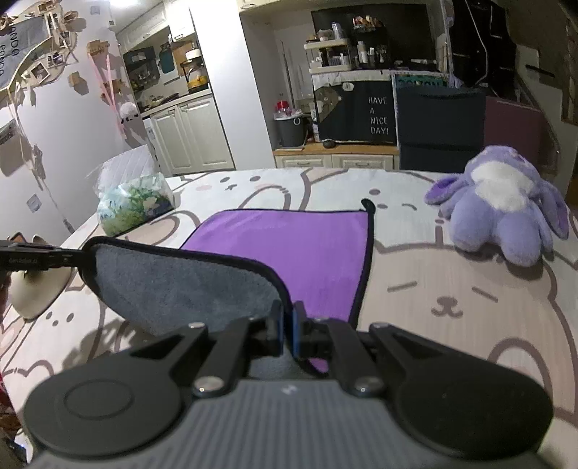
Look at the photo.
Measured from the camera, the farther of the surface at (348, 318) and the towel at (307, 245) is the towel at (307, 245).
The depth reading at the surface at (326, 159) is 81.0 in.
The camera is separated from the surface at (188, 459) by 1.3 in.
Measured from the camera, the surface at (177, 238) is 17.8 in away.
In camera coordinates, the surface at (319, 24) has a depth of 65.0 in.
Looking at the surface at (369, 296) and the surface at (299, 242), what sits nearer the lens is the surface at (369, 296).
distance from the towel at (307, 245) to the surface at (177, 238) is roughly 9.5 in
